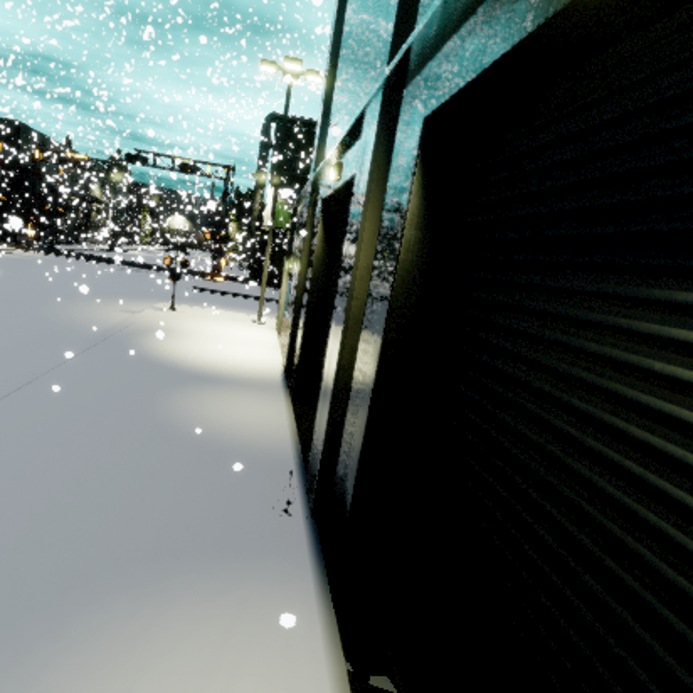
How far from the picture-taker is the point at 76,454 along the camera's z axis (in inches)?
276

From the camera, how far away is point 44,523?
525cm

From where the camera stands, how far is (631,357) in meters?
2.32

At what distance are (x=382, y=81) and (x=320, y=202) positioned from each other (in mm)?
7416

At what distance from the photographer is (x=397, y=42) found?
18.9ft

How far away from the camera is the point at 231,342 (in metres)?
17.7

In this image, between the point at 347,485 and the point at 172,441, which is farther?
the point at 172,441

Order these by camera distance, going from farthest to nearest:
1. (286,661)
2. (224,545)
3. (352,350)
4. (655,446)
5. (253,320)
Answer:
(253,320), (352,350), (224,545), (286,661), (655,446)

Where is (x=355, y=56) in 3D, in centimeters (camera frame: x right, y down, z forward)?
(11, -509, 1018)

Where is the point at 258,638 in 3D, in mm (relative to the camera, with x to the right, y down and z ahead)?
(-733, 2400, 4155)

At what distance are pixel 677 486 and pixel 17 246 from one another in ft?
175

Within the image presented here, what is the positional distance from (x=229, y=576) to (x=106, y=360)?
29.4ft

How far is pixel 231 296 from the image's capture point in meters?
36.3

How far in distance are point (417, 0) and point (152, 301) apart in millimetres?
23505

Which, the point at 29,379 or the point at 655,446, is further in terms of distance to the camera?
the point at 29,379

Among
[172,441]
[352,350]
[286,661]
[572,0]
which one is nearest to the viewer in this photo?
[572,0]

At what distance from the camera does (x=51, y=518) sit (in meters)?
5.36

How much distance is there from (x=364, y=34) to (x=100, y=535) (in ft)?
28.5

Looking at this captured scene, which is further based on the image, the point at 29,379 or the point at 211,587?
the point at 29,379

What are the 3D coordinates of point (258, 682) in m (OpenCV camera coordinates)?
(-0.66, 2.48, 3.70)

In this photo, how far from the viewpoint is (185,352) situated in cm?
1488

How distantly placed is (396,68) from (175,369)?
9346 mm

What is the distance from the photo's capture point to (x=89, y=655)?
3.66 meters
